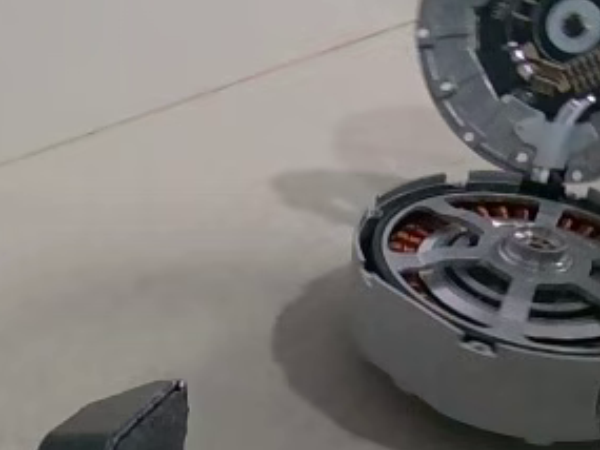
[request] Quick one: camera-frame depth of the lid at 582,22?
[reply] ~21.9 centimeters.
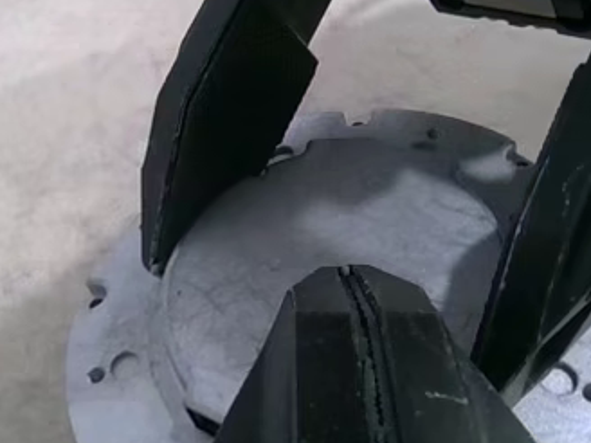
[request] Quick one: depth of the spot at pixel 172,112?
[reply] ~12.2 centimeters.
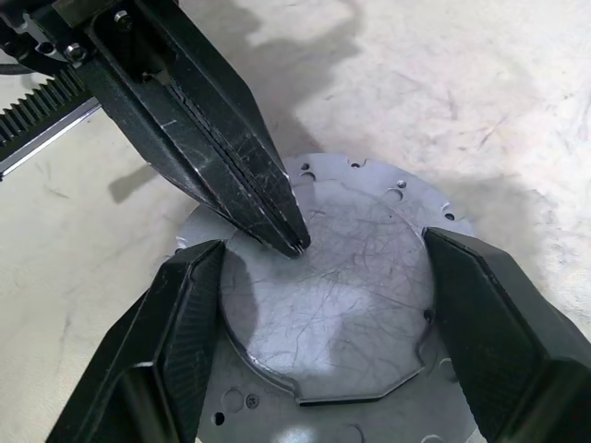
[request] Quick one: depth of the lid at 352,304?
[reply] ~9.1 centimeters.
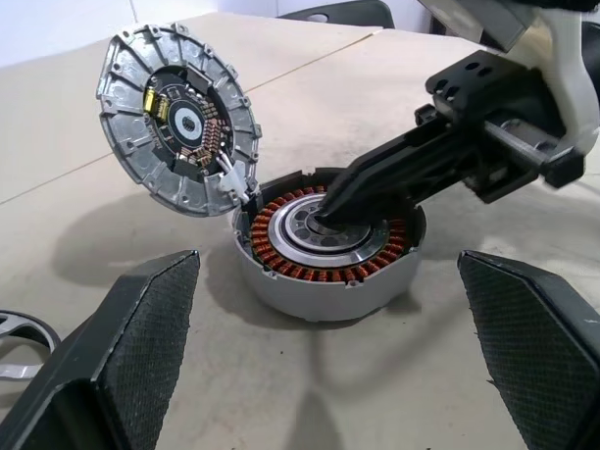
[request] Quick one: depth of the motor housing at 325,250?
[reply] ~17.2 centimeters.
